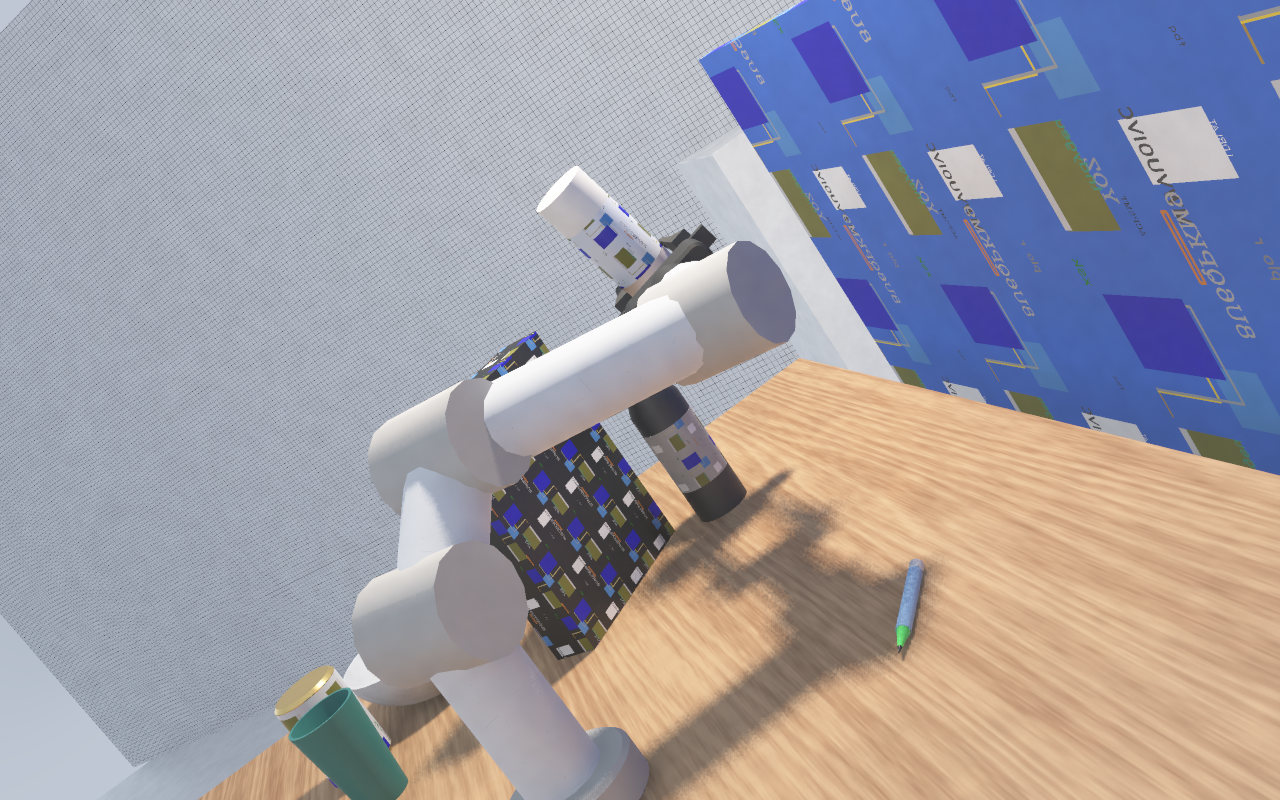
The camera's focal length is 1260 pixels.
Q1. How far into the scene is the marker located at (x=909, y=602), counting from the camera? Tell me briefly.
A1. 0.94 metres, roughly.

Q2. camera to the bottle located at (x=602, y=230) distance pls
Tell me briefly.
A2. Maybe 1.23 metres.

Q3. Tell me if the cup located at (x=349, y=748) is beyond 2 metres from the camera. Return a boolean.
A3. false

